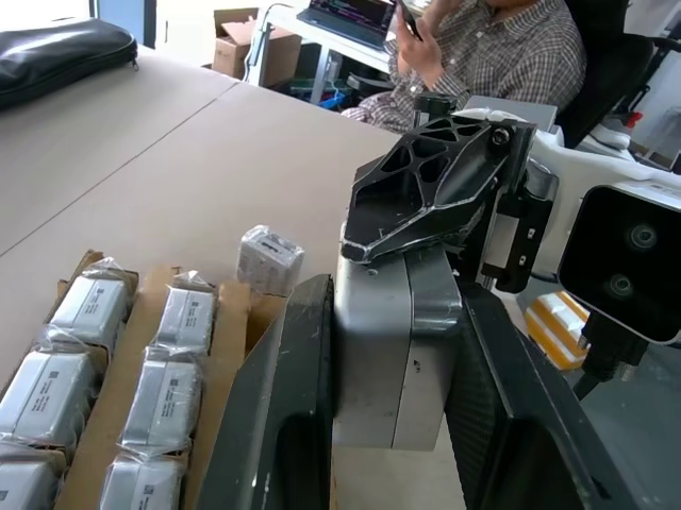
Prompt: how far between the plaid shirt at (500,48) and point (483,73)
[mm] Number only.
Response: 64

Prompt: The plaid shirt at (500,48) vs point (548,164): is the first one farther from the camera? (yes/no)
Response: Yes

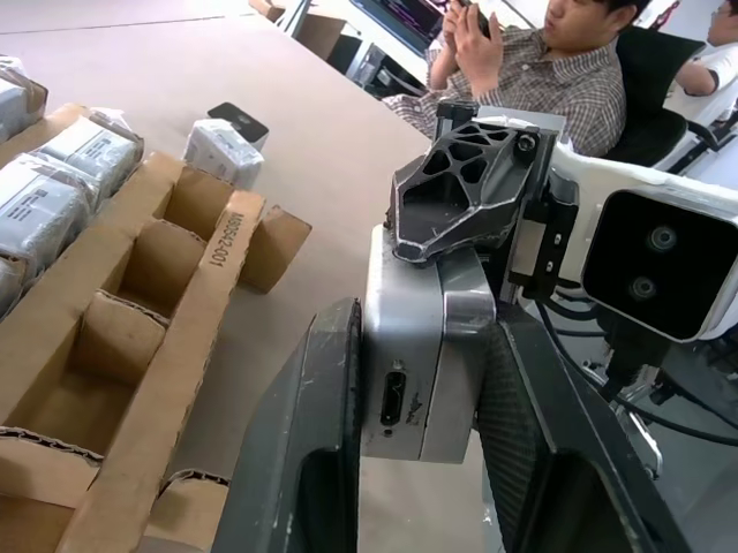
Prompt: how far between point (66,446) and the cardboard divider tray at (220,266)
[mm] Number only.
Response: 97

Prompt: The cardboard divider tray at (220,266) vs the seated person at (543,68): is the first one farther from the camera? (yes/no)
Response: No

